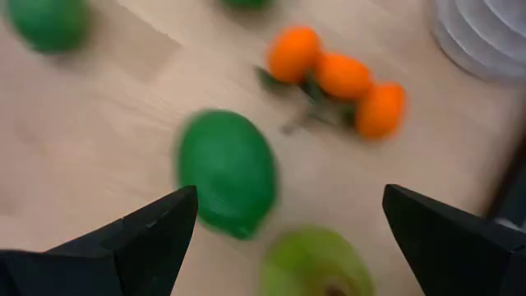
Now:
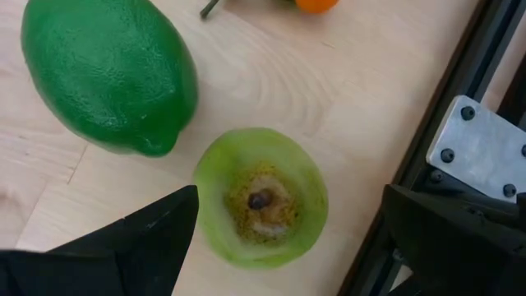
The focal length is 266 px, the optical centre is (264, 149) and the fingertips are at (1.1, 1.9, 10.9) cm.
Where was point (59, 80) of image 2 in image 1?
[193, 178]
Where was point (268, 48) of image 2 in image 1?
[332, 160]
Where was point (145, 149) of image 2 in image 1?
[237, 230]
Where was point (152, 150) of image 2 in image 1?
[241, 231]
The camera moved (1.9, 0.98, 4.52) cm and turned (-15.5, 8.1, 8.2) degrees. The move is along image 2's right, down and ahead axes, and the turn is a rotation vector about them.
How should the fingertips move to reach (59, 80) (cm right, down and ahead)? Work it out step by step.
Same point in image 1: (193, 178)
Lens distortion: small
Without the rotation = (193, 178) rotated by (15.5, -8.1, -8.2) degrees = (150, 119)
Shift in x = 150 − 59 = 91 px
Pixels from centre = 150 − 264 = -114 px
Depth = (focal length × move right − pixels from centre × move ahead) / shift = (266 × 1.9 − (-114) × 4.52) / 91 = (505.4 − (-515.28)) / 91 = 1020.68 / 91 = 11.2 cm
Right of the camera = (x − centre x) × depth / focal length = (59 − 264) × 11.2 / 266 = -8.6 cm
Down from the camera = (y − centre y) × depth / focal length = (80 − 149) × 11.2 / 266 = -2.9 cm
Offset = (right, down, depth) − fingertips = (-8.6, -2.9, 11.2) − (1.1, 1.9, 10.9) = (-9.7, -4.8, 0.3) cm
Between the fingers? no
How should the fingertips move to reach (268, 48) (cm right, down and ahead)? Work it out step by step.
Same point in image 1: (332, 160)
Lens distortion: small
Without the rotation = (332, 160) rotated by (15.5, -8.1, -8.2) degrees = (290, 80)
Shift in y = 80 − 48 = 32 px
Pixels from centre = 80 − 149 = -69 px
Depth = (focal length × move down − pixels from centre × move ahead) / shift = (266 × 0.98 − (-69) × 4.52) / 32 = (260.68 − (-311.88)) / 32 = 572.56 / 32 = 17.9 cm
Right of the camera = (x − centre x) × depth / focal length = (268 − 264) × 17.9 / 266 = 0.3 cm
Down from the camera = (y − centre y) × depth / focal length = (48 − 149) × 17.9 / 266 = -6.8 cm
Offset = (right, down, depth) − fingertips = (0.3, -6.8, 17.9) − (1.1, 1.9, 10.9) = (-0.8, -8.7, 7.0) cm
Between the fingers? no
